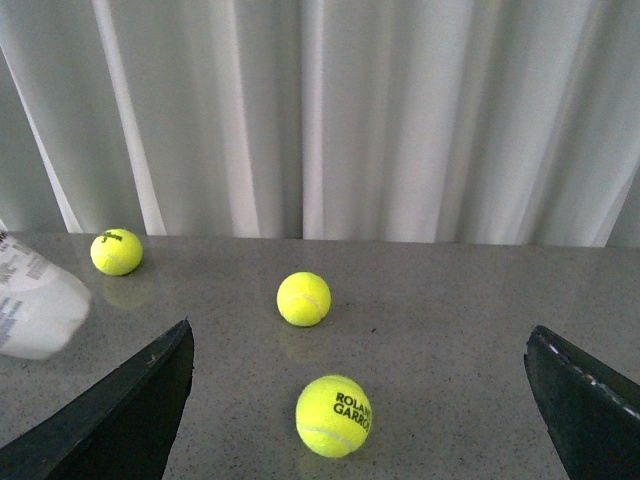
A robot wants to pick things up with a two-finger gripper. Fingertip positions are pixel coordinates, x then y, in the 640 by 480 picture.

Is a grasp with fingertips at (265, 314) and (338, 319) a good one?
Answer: No

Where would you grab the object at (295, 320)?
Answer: [[274, 293], [332, 309]]

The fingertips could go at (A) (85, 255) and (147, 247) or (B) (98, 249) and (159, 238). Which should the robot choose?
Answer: A

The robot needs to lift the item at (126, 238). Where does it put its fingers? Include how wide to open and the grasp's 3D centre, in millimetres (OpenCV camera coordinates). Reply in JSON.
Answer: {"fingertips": [[87, 261], [146, 245]], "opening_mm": 82, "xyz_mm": [-297, 12, 583]}

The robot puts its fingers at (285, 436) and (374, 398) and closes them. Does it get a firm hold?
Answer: Yes

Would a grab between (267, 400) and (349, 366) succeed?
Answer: No

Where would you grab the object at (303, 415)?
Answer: [[284, 414], [383, 423]]

